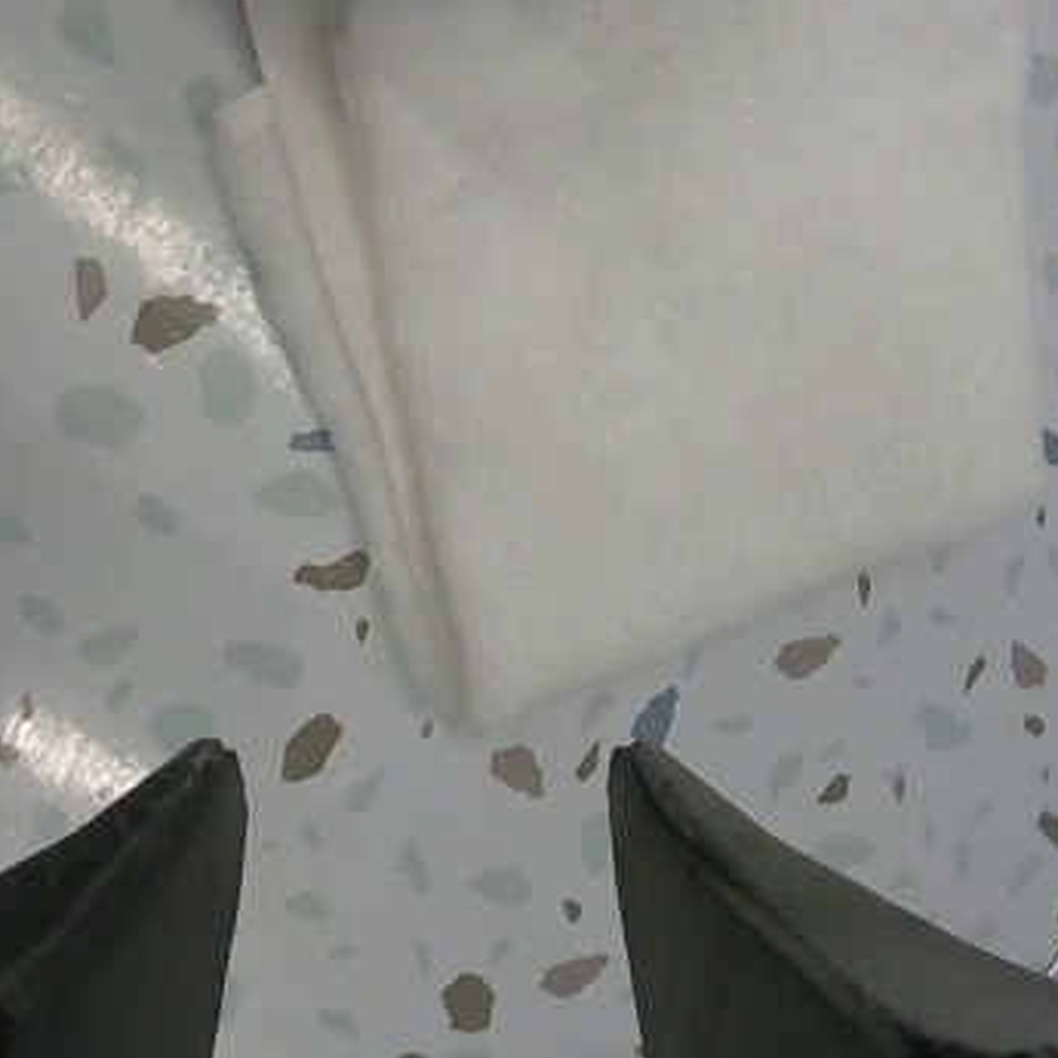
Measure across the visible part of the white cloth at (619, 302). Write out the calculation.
Actual size ≈ 19.1 cm
Edge pixels: (285, 342), (1024, 254)
Size in the image = √((1024 - 285)² + (342 - 254)²) = 744 px
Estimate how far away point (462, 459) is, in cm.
28.0
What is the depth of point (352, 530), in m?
0.308
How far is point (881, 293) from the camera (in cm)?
30.2
